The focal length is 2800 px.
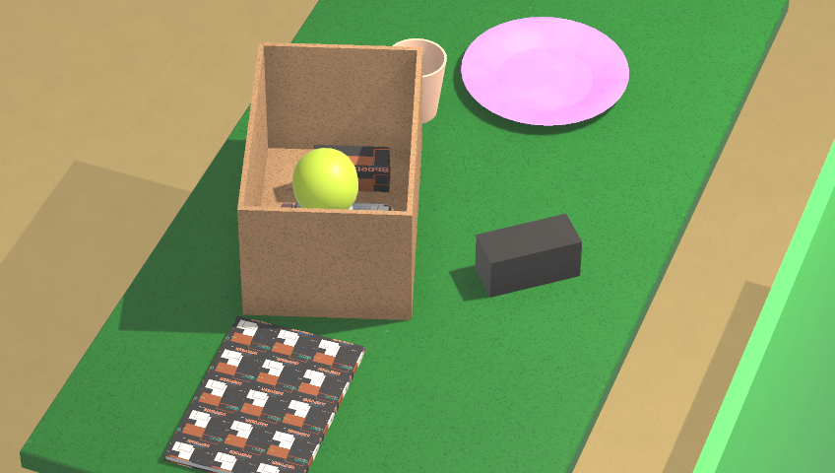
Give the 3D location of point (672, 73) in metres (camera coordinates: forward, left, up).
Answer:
(3.646, -0.331, 0.212)

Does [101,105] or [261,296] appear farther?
[101,105]

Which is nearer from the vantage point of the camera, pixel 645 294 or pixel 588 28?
pixel 645 294

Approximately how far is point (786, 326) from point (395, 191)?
64.8cm

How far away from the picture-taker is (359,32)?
12.152 ft

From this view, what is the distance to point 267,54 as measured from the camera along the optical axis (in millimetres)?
3426

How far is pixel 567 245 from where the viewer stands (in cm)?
332.9

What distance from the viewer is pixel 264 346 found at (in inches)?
128.75

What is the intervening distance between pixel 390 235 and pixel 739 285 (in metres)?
1.477

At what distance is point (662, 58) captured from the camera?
3668 mm

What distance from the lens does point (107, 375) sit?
3.248 metres

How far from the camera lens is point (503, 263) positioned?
3.313m

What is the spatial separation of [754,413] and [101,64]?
7.499 feet

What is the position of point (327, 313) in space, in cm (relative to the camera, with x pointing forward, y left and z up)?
(331.5, 10.7, -9.1)

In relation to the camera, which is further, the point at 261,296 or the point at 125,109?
the point at 125,109

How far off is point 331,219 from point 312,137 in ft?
1.073

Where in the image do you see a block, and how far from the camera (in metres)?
[528, 255], 3.318 metres

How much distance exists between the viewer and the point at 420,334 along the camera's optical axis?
3.299 meters
